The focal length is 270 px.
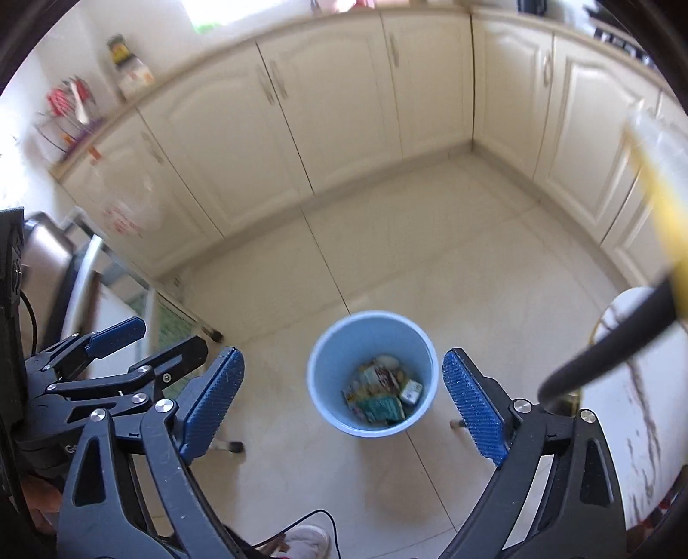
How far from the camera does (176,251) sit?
974 millimetres

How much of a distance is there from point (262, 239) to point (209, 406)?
1067 millimetres

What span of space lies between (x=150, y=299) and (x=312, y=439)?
58.5 centimetres

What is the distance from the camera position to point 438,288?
30.88 inches

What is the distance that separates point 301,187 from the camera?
3.351ft

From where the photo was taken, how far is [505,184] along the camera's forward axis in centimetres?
97.1

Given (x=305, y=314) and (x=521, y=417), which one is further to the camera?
(x=305, y=314)

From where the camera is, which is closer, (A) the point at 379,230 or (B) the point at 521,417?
(B) the point at 521,417

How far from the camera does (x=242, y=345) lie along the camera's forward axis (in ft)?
2.69

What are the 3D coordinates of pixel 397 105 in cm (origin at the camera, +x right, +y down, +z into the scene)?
(21.6, -66.8, 86.2)

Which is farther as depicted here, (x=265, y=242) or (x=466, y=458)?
(x=265, y=242)

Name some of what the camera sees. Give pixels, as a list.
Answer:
- black chair leg (602, 357)

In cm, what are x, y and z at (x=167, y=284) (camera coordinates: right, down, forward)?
(-82.7, 3.4, 106.3)

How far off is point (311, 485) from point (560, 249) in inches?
43.44

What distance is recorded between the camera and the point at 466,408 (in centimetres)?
8.5

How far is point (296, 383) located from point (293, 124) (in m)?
0.84

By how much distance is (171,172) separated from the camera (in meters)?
0.73

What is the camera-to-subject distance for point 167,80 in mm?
497
